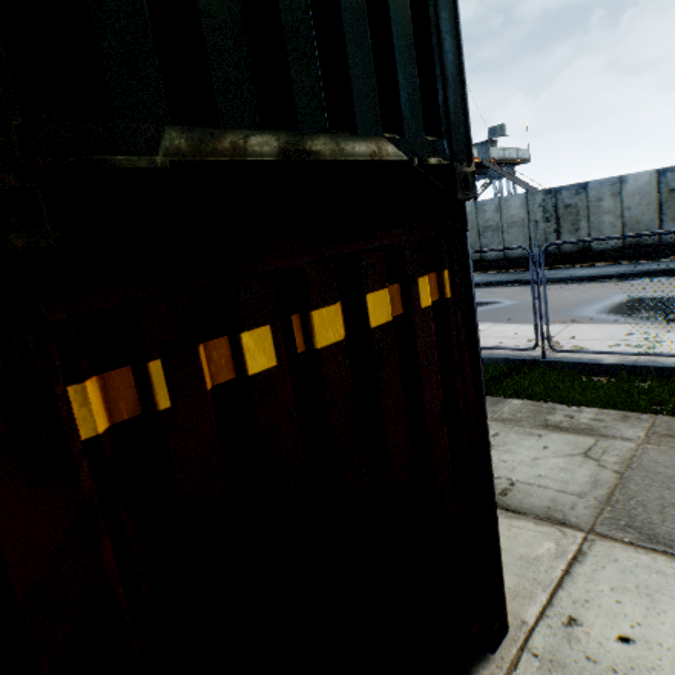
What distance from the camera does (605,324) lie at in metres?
11.2

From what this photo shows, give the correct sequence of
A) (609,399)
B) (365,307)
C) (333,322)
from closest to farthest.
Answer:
(333,322) → (365,307) → (609,399)

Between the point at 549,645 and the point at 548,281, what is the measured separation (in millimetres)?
17880

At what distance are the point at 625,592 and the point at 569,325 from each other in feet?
28.8

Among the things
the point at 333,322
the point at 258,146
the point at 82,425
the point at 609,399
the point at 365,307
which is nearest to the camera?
the point at 82,425

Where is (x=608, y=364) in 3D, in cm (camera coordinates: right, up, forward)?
(471, -46, 865)

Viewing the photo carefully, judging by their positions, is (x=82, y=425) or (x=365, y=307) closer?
(x=82, y=425)

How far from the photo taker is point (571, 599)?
12.2 feet

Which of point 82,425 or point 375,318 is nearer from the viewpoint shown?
point 82,425

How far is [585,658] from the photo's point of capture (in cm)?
322

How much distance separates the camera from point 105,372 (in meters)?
1.44

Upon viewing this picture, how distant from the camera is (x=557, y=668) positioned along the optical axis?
3.19 m

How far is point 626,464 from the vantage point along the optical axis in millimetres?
5416

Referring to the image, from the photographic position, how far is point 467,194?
2824mm

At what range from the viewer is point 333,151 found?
2.03 meters

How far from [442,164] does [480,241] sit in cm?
2243

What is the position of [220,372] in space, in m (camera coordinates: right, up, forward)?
(-0.42, -0.12, 1.74)

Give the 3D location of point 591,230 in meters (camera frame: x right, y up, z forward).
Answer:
(10.54, 4.46, 20.60)

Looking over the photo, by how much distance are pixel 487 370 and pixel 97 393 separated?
879cm

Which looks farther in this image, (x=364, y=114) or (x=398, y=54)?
(x=398, y=54)

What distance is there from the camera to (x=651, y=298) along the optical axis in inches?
549

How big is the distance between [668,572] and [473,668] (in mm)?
1774

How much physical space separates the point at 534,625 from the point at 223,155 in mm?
3726
